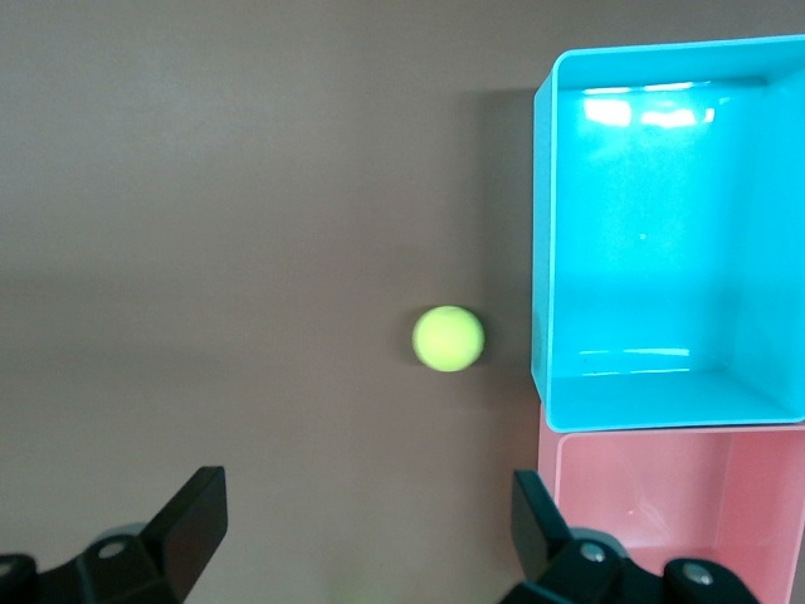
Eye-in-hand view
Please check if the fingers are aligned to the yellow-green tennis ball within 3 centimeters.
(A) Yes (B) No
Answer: B
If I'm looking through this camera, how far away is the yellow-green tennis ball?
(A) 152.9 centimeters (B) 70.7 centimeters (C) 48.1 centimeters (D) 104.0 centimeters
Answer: C
